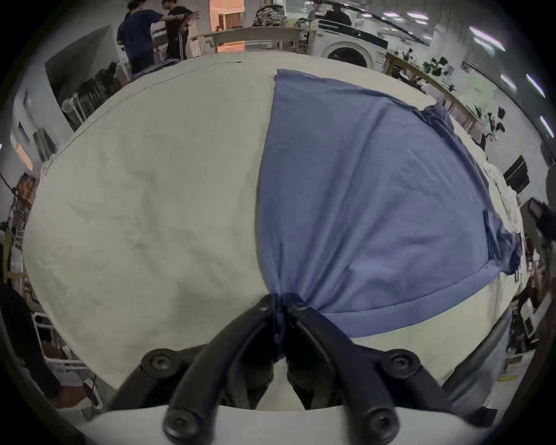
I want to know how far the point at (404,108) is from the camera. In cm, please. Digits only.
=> 25.1
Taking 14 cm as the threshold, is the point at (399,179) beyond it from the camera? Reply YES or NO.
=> YES.
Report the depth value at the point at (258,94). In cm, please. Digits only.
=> 21.8
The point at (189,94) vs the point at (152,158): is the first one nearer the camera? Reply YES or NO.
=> NO.
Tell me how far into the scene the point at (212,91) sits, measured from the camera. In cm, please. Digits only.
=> 22.2
